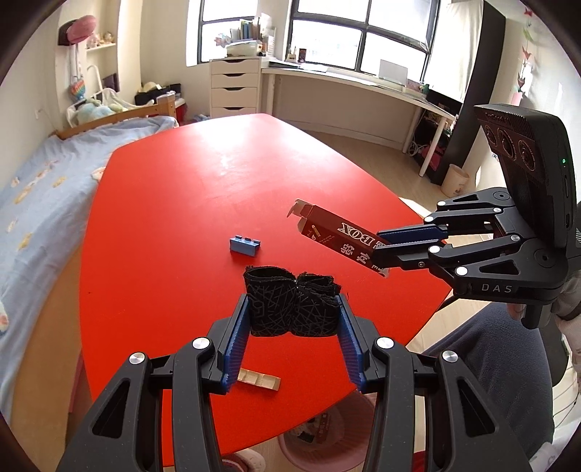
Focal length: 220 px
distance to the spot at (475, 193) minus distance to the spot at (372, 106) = -58.5 inches
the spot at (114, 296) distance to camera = 7.5 inches
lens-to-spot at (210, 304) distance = 8.1 inches
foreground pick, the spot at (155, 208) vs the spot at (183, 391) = The spot at (183, 391)
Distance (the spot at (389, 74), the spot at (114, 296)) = 87.4 inches
